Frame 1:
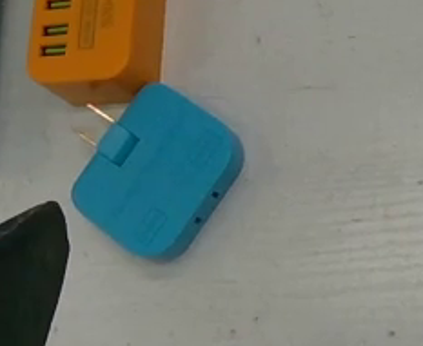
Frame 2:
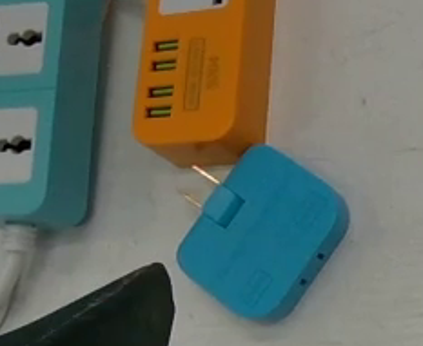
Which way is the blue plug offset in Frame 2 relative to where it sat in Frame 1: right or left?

right

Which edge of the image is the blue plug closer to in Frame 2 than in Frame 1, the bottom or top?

bottom

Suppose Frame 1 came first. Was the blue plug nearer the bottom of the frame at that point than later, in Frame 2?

no

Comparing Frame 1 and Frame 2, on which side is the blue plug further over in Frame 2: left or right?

right

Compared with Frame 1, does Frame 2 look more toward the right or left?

left

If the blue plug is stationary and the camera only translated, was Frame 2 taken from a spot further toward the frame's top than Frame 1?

yes

